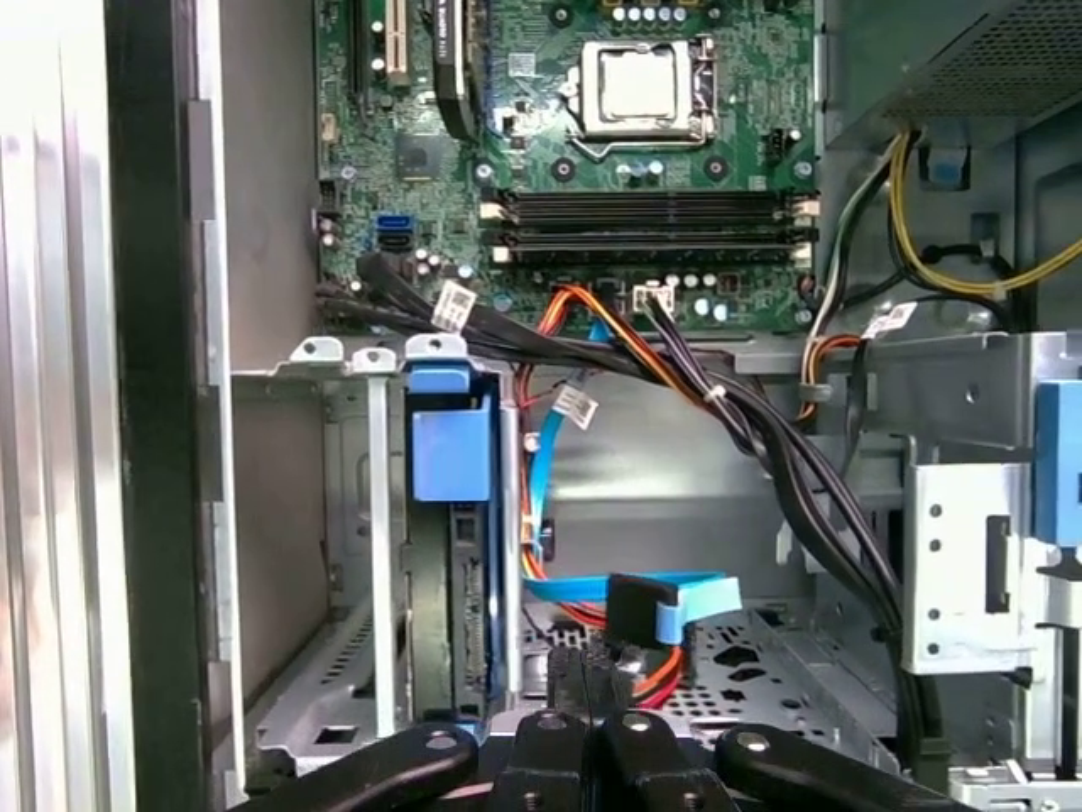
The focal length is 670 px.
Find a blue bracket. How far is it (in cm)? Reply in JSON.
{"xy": [1057, 410], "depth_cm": 18.0}
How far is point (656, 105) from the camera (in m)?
0.32
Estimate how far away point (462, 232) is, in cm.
32.6
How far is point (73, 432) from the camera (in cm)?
34.9
